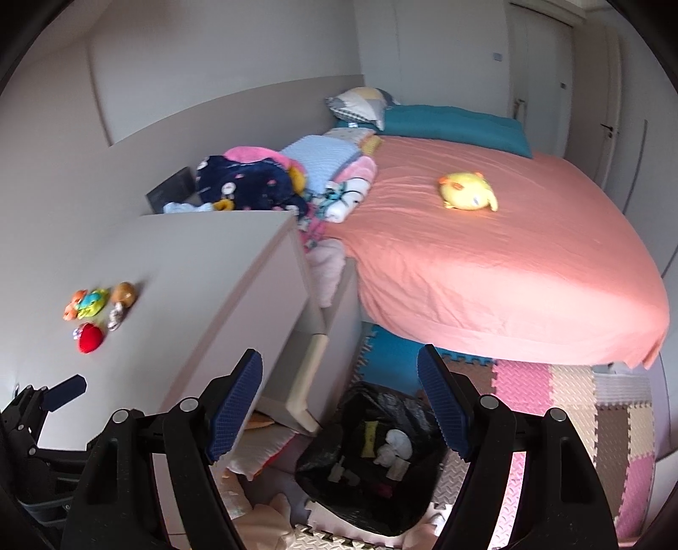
Of the spot at (508, 415) and the spot at (373, 104), which has the smaller depth? Answer: Should be the spot at (508, 415).
I need to know: is the spot at (421, 443) over 0.3 m from the camera? Yes or no? Answer: yes
So how far away from us is the spot at (520, 251) in this picture? Answer: Roughly 0.658 m from the viewpoint.
Camera-to-spot at (259, 158) range? Answer: Around 0.649 m.
Between the spot at (158, 325) and the spot at (398, 130), what's closest to the camera? Answer: The spot at (158, 325) is nearer the lens.
dist the spot at (158, 325) to the spot at (259, 158)? Answer: Looks like 0.569 m.
